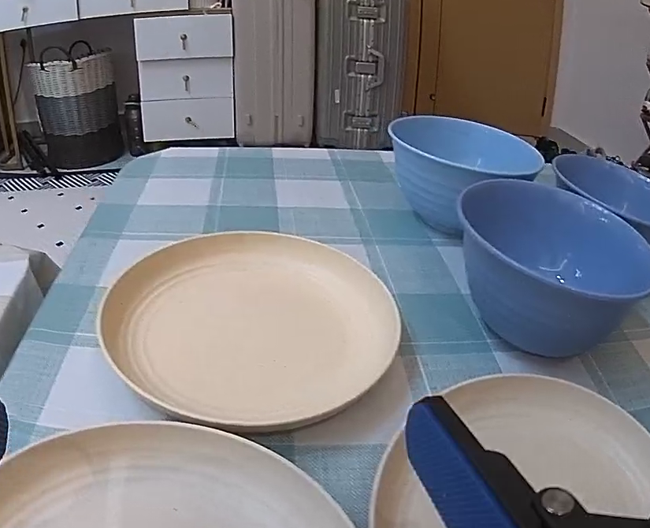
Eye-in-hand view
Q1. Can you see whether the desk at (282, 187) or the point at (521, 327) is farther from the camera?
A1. That's the desk at (282, 187).

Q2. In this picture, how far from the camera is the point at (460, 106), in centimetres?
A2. It's 333.7 cm away.

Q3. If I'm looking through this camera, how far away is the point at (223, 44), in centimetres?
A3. 225.4 cm or so.

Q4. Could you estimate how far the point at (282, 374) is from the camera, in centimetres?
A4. About 37.7 cm.

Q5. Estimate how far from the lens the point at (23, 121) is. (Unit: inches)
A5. Estimated at 97.0 in.

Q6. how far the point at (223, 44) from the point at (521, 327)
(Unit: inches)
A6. approx 90.8 in

